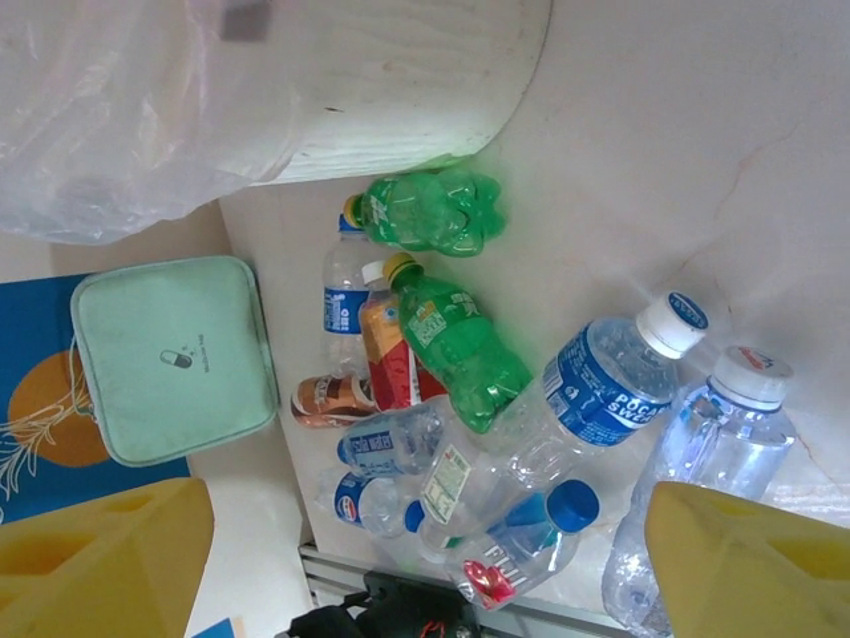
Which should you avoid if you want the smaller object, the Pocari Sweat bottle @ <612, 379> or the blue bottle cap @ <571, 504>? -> the Pocari Sweat bottle
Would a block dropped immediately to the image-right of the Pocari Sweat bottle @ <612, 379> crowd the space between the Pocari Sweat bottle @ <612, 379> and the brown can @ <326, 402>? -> no
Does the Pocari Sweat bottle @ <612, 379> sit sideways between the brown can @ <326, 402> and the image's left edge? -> no
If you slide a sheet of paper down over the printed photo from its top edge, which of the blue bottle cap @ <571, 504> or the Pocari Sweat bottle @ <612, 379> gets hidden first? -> the Pocari Sweat bottle
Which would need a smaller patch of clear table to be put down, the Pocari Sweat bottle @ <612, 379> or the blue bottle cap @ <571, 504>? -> the blue bottle cap
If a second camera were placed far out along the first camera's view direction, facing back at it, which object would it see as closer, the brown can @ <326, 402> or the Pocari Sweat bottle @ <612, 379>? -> the brown can
